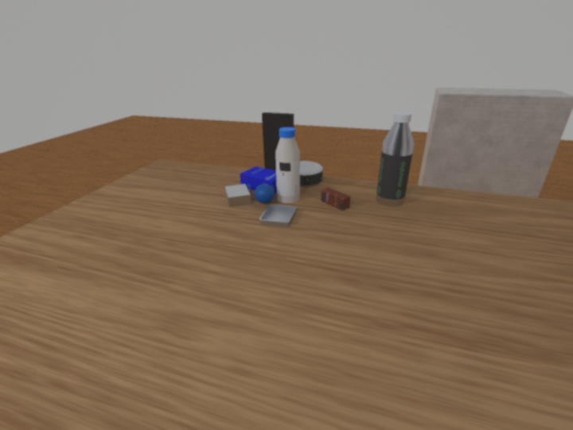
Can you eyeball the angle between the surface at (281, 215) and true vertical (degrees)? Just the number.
90
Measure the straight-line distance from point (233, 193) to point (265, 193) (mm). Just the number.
69
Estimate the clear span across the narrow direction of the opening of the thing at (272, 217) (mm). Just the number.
51
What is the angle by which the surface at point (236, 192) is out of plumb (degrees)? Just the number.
89
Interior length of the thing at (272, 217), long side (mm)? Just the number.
61
